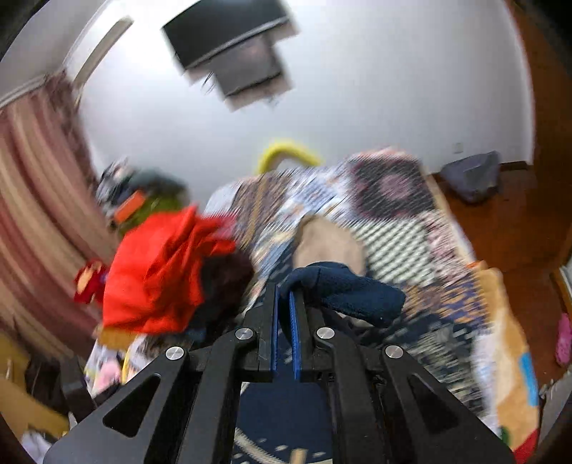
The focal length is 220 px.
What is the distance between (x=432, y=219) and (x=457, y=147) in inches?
46.71

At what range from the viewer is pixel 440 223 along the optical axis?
1.425ft

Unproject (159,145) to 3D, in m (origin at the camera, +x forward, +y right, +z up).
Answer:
(1.439, -0.939, 0.717)

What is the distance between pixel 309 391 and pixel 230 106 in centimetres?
145.3

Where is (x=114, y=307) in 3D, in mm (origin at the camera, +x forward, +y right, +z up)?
(315, -309, -134)

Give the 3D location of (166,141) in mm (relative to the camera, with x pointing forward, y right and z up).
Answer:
(1416, -857, 728)

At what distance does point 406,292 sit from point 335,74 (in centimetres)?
120.7

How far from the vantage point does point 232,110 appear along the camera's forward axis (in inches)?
48.09

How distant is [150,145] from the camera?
4.745 feet

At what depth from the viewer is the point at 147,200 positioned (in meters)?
1.43

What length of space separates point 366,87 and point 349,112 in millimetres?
201

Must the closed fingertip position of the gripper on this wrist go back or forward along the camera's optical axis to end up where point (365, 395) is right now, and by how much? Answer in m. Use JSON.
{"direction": "back", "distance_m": 0.081}

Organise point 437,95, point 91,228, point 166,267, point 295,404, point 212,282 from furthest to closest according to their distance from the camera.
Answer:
point 91,228 → point 437,95 → point 212,282 → point 166,267 → point 295,404

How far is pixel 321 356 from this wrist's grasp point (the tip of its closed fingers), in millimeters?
59

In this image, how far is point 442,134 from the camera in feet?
3.40

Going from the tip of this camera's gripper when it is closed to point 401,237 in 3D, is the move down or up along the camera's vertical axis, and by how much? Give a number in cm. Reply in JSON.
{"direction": "up", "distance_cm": 3.5}

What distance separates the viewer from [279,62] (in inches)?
37.31

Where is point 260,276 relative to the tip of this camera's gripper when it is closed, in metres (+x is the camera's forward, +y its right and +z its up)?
(0.338, -0.042, -0.050)

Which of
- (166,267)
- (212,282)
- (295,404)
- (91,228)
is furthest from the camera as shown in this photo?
(91,228)

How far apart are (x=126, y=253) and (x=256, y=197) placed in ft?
1.47

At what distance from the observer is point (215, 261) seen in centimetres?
39.4

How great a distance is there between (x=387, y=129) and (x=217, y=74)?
1078mm

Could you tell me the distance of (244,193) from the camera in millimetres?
739

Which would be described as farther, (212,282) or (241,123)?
(241,123)

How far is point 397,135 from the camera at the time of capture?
1.14m

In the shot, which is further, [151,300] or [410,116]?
[410,116]

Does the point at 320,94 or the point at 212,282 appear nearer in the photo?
the point at 212,282
